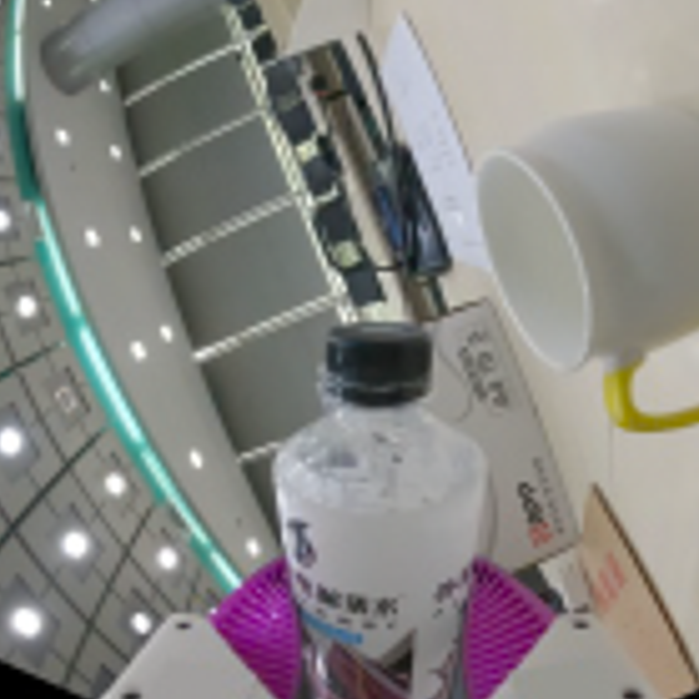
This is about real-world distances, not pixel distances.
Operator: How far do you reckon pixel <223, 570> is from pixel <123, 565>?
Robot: around 5.2ft
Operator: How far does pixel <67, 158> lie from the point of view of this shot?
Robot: around 11.2ft
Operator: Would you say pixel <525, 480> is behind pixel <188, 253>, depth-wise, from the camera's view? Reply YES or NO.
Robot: NO
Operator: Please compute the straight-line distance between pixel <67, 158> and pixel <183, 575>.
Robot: around 13.4ft
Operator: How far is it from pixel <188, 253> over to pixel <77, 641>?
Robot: around 15.1ft
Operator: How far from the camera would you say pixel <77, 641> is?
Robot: around 5.5ft
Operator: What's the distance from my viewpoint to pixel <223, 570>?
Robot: around 12.6ft
